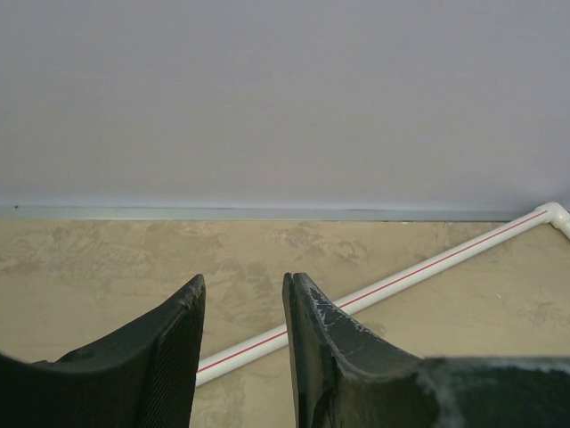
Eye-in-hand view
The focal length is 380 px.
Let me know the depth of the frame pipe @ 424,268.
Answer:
593 millimeters
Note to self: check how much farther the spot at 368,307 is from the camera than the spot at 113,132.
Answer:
87 millimeters
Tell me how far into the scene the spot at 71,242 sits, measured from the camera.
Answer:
513 millimeters
